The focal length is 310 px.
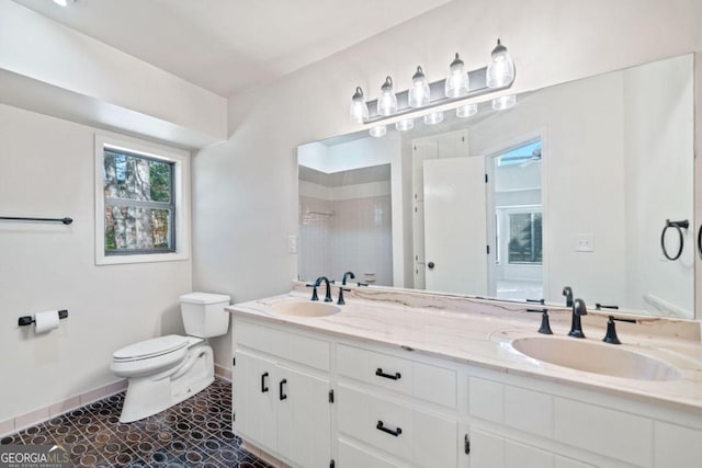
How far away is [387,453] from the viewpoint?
1194 millimetres

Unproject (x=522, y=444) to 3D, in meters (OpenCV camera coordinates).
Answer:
(0.52, 0.64, 0.94)

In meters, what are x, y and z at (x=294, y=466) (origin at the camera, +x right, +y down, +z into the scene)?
(-0.28, 1.14, 1.50)

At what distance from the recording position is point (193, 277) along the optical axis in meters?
2.92

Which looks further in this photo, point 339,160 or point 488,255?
point 339,160

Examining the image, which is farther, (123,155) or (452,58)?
(123,155)

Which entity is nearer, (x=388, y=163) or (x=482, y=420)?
(x=482, y=420)

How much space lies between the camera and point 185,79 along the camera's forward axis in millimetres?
2352

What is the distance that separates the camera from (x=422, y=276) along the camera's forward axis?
179cm

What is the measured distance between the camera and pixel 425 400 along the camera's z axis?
111 cm

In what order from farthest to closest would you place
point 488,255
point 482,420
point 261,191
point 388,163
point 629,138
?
point 261,191, point 388,163, point 488,255, point 629,138, point 482,420

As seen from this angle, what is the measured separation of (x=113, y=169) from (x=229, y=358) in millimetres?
1856

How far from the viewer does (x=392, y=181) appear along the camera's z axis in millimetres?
1908

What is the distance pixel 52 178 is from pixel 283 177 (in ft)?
5.11

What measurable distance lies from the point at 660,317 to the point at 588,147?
73 centimetres

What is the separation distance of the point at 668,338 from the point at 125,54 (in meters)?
3.21

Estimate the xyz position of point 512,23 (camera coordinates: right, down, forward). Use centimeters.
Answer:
(76, -99, 144)

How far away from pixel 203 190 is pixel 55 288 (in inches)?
49.6

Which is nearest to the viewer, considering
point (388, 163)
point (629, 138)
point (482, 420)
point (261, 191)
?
point (482, 420)

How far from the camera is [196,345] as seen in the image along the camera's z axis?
8.16 feet

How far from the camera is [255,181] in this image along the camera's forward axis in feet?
8.14

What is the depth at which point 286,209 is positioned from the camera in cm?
231

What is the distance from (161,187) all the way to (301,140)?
61.8 inches
